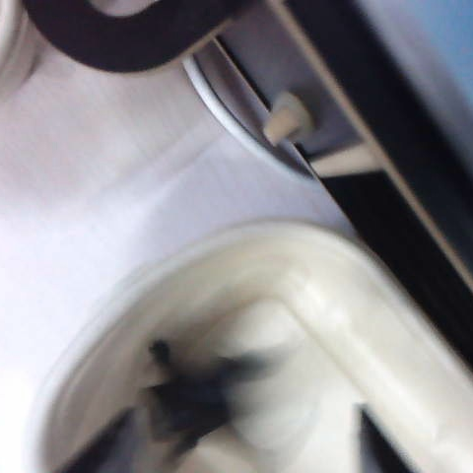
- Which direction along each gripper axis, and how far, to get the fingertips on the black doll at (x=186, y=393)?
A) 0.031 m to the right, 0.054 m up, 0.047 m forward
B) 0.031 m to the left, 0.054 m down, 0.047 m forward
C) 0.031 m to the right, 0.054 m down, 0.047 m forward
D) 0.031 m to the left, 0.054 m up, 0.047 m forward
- B)
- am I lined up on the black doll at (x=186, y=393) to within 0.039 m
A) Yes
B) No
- B)
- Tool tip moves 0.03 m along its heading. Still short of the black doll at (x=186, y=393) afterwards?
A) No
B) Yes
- B)
